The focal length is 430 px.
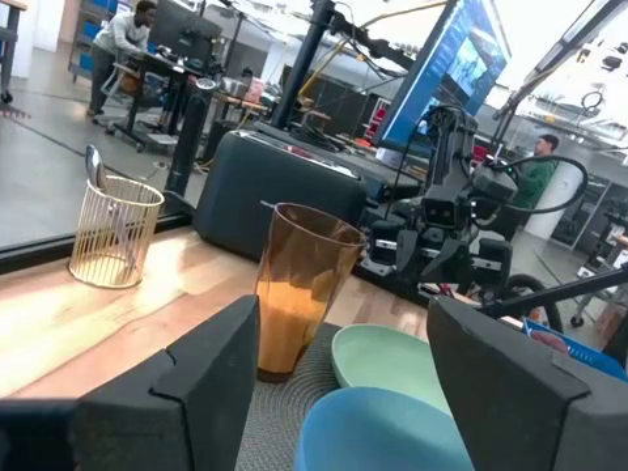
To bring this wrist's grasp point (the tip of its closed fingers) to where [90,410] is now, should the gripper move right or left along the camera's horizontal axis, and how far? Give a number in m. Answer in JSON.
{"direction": "left", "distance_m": 0.029}

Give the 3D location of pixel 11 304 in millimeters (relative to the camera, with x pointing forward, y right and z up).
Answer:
(378, -276, -63)

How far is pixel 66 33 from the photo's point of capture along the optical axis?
17.572 feet

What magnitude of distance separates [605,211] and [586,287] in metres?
4.896

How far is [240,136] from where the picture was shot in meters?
0.613

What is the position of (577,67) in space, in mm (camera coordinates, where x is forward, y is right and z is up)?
(4407, 2729, 1742)

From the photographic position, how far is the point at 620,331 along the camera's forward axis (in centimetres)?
68.5

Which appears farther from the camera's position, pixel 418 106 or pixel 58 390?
pixel 418 106

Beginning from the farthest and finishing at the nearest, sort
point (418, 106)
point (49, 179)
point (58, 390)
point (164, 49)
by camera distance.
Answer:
point (164, 49) > point (49, 179) > point (418, 106) > point (58, 390)

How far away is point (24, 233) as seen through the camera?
2203 millimetres

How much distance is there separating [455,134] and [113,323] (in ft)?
2.055

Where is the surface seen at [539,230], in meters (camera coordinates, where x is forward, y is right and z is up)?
(4.916, 2.607, 0.052)

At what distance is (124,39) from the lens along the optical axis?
441.0cm

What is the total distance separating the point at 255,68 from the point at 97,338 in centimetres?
507.8

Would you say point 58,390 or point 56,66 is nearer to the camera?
point 58,390

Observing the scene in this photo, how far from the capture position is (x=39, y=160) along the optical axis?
3231 millimetres

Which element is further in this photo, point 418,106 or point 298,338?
point 418,106

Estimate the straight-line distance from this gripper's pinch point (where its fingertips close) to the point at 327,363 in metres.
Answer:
0.384

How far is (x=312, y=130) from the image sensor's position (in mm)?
1325

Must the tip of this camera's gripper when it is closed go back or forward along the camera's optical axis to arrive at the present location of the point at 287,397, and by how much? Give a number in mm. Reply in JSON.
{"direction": "forward", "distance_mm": 283}

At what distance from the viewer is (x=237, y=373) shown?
8.3 cm

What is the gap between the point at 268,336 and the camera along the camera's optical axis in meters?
0.392

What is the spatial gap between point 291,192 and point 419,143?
2.093 feet

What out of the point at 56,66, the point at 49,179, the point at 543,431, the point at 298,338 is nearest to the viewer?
the point at 543,431

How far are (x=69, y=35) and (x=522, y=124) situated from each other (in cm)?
567.7

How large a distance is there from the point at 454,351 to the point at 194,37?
16.188ft

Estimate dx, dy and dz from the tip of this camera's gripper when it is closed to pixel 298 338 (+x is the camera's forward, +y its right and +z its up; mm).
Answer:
(288, -23, -76)
